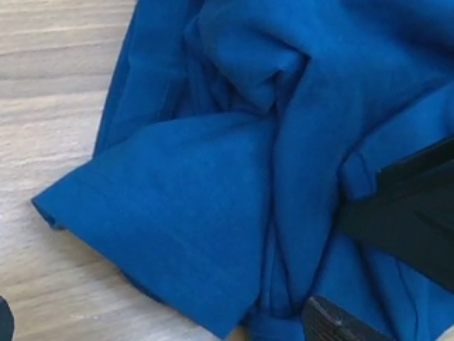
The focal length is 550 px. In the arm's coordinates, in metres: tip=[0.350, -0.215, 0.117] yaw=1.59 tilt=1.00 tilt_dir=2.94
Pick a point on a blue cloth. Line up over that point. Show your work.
Blue cloth: at (309, 47)
Going straight down, the gripper lands at: (87, 302)
Offset right in the picture ≈ 0.082 m
Offset up in the picture ≈ 0.107 m
Picture right, in the arm's axes = (cos(yaw), sin(yaw)) = (cos(1.59), sin(1.59)) = (-0.019, 1.000)
Picture up, in the arm's axes = (-sin(yaw), cos(yaw)) = (-1.000, -0.019)
Move = offset right × picture right + offset up × picture up = 0.082 × (-0.019, 1.000) + 0.107 × (-1.000, -0.019) = (-0.109, 0.080) m
Goal = tip + move = (0.350, -0.215) + (-0.109, 0.080) = (0.241, -0.135) m
Length of the move = √((-0.109)² + 0.080²) = 0.135 m
Already lined up (within 0.02 m)? 0.135 ≥ 0.02, so no
